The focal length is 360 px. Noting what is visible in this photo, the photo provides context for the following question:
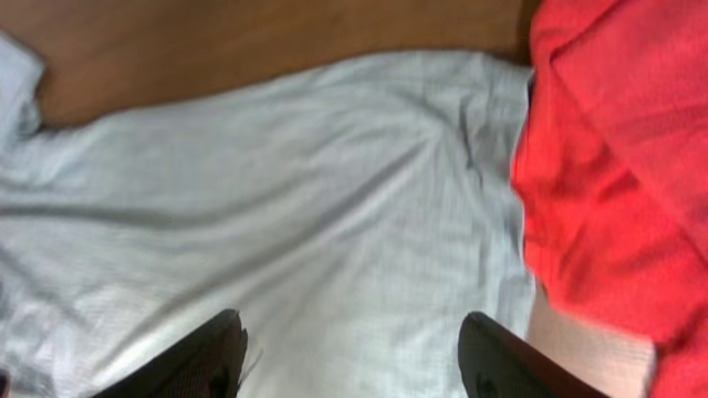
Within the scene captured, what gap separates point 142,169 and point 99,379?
311 millimetres

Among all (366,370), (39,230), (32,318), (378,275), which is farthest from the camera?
(32,318)

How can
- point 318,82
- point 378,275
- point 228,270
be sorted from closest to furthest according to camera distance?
point 318,82 → point 378,275 → point 228,270

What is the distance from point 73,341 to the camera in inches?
17.69

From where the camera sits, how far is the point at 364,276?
0.910ft

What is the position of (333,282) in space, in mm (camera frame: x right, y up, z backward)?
(-14, -68, -289)

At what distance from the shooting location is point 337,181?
0.869 feet

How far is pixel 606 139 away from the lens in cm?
19.4

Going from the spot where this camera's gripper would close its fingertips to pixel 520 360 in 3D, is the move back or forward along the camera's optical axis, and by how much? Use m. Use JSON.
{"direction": "back", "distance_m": 0.029}

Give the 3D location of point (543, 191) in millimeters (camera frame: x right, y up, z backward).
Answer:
(116, 4, -215)

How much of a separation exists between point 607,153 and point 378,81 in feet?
0.46

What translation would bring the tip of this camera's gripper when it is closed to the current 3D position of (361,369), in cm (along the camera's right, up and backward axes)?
(0.9, -11.0, -20.6)

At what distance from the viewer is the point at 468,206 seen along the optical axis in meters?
0.24

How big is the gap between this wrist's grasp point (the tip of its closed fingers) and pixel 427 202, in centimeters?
16.3

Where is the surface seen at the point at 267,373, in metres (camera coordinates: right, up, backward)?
(-0.080, -0.168, -0.341)

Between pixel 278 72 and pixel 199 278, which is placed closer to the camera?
pixel 278 72

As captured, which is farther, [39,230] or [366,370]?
[39,230]

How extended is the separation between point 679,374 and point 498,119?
0.609 ft

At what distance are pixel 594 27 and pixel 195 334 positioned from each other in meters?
0.22

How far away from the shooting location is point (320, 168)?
0.27 m

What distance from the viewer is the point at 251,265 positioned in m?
0.32

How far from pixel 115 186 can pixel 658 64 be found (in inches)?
16.68

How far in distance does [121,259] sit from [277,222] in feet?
0.67

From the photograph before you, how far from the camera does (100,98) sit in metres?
0.33

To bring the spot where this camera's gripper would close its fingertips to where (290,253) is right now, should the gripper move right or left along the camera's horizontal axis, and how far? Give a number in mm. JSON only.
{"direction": "left", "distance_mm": 50}

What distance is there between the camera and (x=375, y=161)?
251 mm
